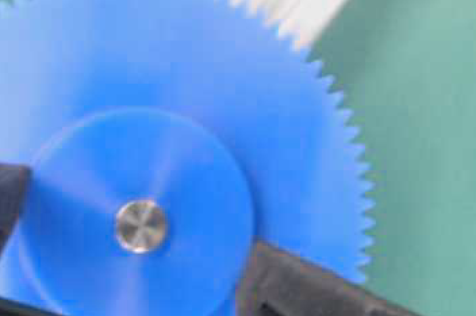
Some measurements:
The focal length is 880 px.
<question>From this photo, how wide is the shaft? Answer in a sentence.</question>
<answer>It's about 1.1 cm across.</answer>
<question>So how far away from us is the shaft in this picture? Answer in a sentence.</question>
<answer>Its depth is about 18.3 cm.</answer>
